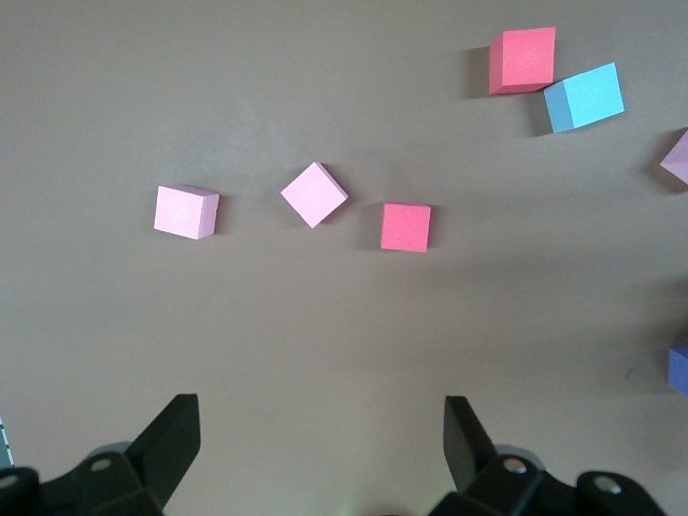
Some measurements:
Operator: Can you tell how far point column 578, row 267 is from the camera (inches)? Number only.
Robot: 23.7
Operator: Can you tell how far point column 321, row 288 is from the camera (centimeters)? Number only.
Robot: 63.5
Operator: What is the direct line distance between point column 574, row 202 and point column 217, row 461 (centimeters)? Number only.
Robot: 70.4
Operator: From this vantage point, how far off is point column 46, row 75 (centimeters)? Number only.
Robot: 59.3
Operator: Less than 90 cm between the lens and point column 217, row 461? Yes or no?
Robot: Yes.
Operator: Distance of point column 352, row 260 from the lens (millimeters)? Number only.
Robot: 623
